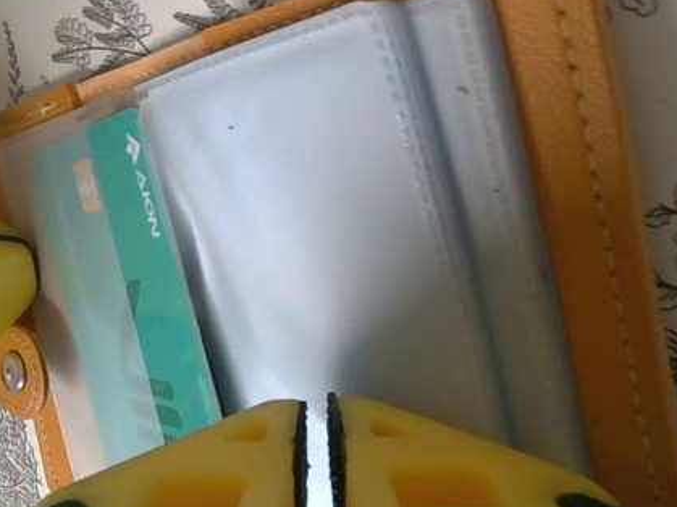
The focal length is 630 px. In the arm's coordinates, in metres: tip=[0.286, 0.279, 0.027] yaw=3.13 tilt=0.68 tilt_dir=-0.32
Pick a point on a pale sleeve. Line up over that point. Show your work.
Pale sleeve: pixel (322, 236)
Spot straight below the gripper: (337, 411)
Offset right in the image: about -0.001 m
Offset up in the image: about 0.028 m
Image right, in the arm's axes = (cos(yaw), sin(yaw)) = (cos(3.13), sin(3.13)) = (-1.000, 0.012)
Image up, in the arm's axes = (-sin(yaw), cos(yaw)) = (-0.012, -1.000)
Move = offset right * image right + offset up * image up = -0.001 * (-1.000, 0.012) + 0.028 * (-0.012, -1.000) = (0.001, -0.028) m
New position = tip + move = (0.286, 0.279) + (0.001, -0.028) = (0.287, 0.251) m
Distance to move = sqrt(0.001^2 + (-0.028)^2) = 0.028 m
Lined up already (within 0.02 m)? 0.028 >= 0.02, so no
